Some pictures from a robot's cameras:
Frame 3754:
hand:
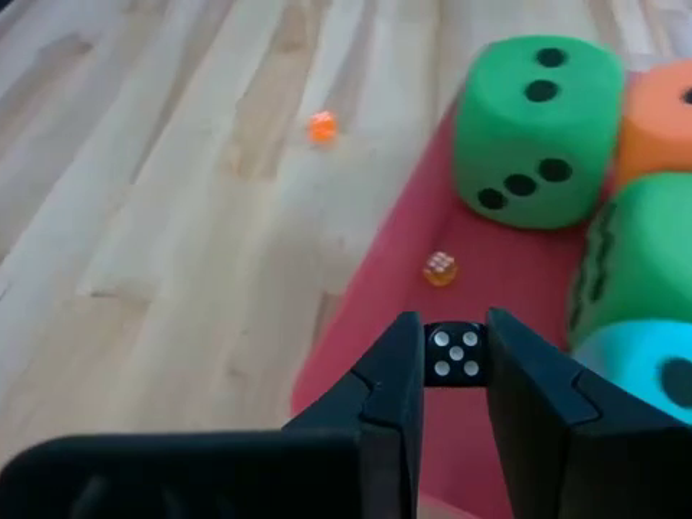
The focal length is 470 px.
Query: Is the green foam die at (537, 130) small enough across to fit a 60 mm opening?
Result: no
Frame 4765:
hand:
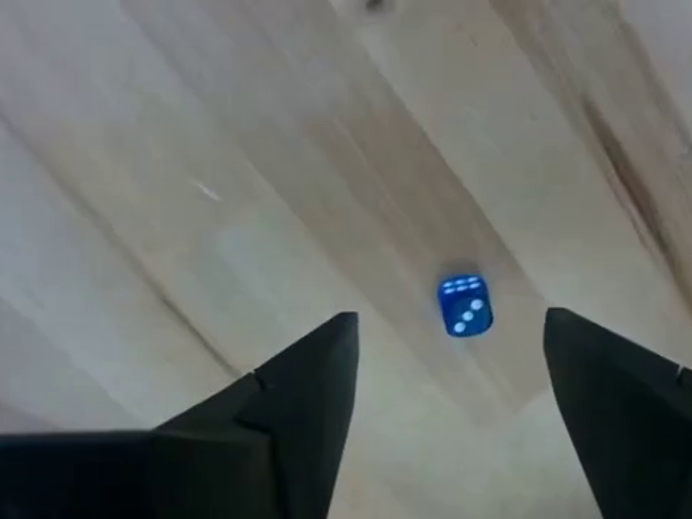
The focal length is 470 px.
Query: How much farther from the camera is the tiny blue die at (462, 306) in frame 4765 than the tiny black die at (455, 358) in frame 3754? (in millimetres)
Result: 32
